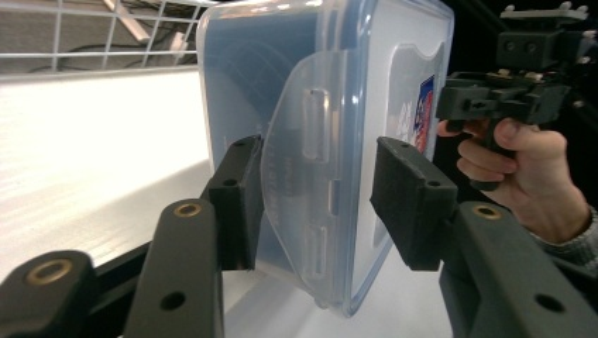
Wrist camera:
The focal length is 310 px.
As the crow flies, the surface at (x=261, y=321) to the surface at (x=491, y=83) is 0.344 metres.
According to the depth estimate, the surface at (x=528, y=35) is 0.255 metres from the camera.
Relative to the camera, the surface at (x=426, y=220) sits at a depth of 0.077 metres.
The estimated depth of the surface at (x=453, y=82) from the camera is 0.275 metres.
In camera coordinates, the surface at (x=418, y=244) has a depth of 0.080 metres.
